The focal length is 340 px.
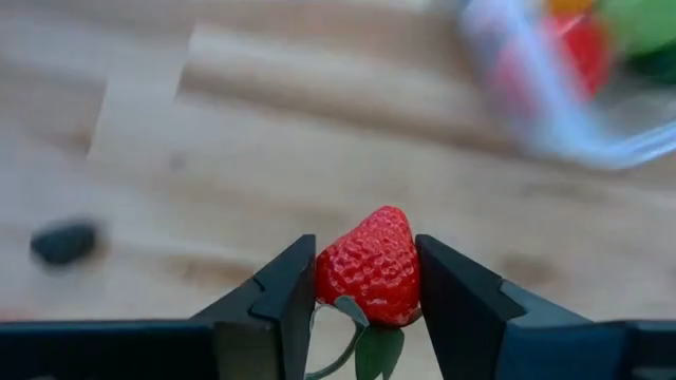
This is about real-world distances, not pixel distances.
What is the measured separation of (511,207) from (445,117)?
0.224ft

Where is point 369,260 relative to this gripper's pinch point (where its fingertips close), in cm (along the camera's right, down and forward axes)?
(-0.2, 0.0, -1.3)

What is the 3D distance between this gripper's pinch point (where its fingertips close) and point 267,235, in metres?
0.096

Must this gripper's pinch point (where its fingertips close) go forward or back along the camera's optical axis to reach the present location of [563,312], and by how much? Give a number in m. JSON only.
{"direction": "back", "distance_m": 0.048}

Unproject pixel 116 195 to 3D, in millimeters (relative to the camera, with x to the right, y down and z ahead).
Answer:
(-124, 2, 187)

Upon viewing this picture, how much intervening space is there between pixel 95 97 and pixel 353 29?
156mm

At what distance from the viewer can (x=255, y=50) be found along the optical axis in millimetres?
205

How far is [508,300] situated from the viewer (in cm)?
6.5

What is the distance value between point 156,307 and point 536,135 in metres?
0.240

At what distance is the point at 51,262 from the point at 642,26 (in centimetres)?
34.3

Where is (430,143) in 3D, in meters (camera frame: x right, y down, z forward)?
(0.054, -0.030, 0.206)

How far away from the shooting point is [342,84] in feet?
0.676

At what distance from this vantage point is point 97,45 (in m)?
0.197

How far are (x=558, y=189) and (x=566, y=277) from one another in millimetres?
54

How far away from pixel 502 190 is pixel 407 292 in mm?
143

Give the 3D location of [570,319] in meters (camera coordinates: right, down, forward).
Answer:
(0.039, 0.022, 0.058)

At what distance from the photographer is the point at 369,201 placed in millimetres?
198

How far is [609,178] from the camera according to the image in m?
0.214

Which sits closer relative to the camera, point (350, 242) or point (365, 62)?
point (350, 242)

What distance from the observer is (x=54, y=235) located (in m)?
0.167

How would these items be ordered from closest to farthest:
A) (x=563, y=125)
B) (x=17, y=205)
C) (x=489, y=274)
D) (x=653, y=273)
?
(x=489, y=274), (x=563, y=125), (x=17, y=205), (x=653, y=273)

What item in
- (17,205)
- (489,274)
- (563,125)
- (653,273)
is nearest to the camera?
(489,274)

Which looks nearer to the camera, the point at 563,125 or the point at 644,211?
the point at 563,125

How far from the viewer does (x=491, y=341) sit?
0.205 feet

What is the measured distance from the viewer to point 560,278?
0.207 meters

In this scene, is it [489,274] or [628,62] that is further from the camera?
[628,62]

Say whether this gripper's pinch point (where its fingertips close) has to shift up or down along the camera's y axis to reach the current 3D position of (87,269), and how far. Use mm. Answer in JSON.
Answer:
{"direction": "down", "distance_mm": 22}
